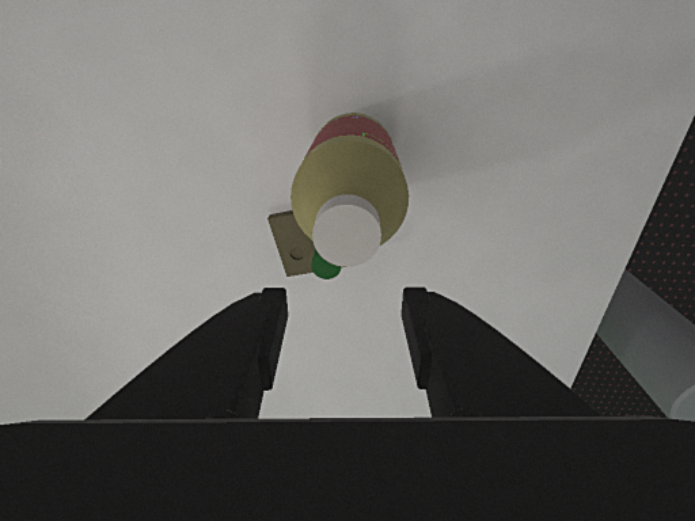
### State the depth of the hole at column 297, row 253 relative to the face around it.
0.3 centimeters

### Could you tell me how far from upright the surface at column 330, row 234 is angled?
90 degrees

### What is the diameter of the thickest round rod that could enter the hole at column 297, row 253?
1.3 centimeters

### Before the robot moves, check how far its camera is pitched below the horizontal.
61 degrees

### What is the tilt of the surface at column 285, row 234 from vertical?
90 degrees

